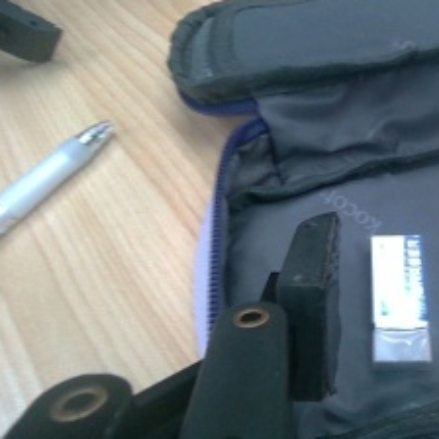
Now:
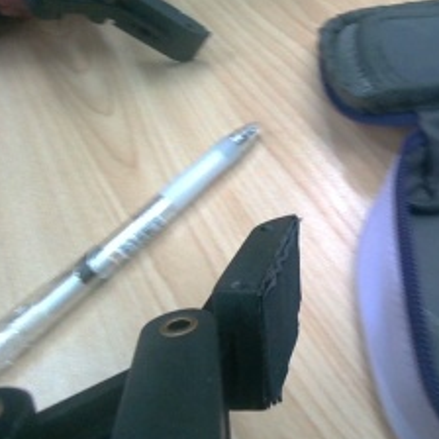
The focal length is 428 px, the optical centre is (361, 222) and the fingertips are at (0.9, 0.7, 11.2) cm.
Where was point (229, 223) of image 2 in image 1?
[76, 226]
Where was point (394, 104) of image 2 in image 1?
[231, 92]
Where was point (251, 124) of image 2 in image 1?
[103, 123]
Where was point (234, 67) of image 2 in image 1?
[95, 66]
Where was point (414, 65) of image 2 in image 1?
[257, 52]
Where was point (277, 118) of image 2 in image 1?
[135, 115]
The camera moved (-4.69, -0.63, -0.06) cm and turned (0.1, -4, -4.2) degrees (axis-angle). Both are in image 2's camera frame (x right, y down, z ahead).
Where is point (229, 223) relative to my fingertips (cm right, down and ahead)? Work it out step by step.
Match in image 1: (76, 226)
Lens distortion: small
With the camera's turn undone = (76, 226) rotated by (-0.1, 4, 4.2) degrees = (118, 208)
Disparity in x = 118 - 229 = -111 px
Pixels from centre = 118 - 361 = -243 px
Depth = (focal length * move right - pixels from centre * move ahead) / disparity = (428 * (-4.69) - (-243) * (-0.06)) / (-111) = (-2007.32 - 14.58) / (-111) = -2021.9 / (-111) = 18.2 cm
Right of the camera = (x - centre x) * depth / focal length = (229 - 361) * 18.2 / 428 = -5.6 cm
Down from the camera = (y - centre y) * depth / focal length = (223 - 222) * 18.2 / 428 = 0.0 cm
Offset = (right, down, depth) - fingertips = (-5.6, 0.0, 18.2) - (0.9, 0.7, 11.2) = (-6.5, -0.7, 7.0) cm
Between the fingers? no
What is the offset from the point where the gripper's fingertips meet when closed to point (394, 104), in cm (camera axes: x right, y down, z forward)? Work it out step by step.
Match in image 1: (231, 92)
Lens distortion: small
With the camera's turn undone = (231, 92) rotated by (-0.1, 4, 4.2) degrees = (273, 87)
Disparity in x = 273 - 394 = -121 px
Pixels from centre = 273 - 361 = -88 px
Depth = (focal length * move right - pixels from centre * move ahead) / disparity = (428 * (-4.69) - (-88) * (-0.06)) / (-121) = (-2007.32 - 5.28) / (-121) = -2012.6 / (-121) = 16.6 cm
Right of the camera = (x - centre x) * depth / focal length = (394 - 361) * 16.6 / 428 = 1.3 cm
Down from the camera = (y - centre y) * depth / focal length = (104 - 222) * 16.6 / 428 = -4.6 cm
Offset = (right, down, depth) - fingertips = (1.3, -4.6, 16.6) - (0.9, 0.7, 11.2) = (0.4, -5.3, 5.4) cm
Between the fingers? no
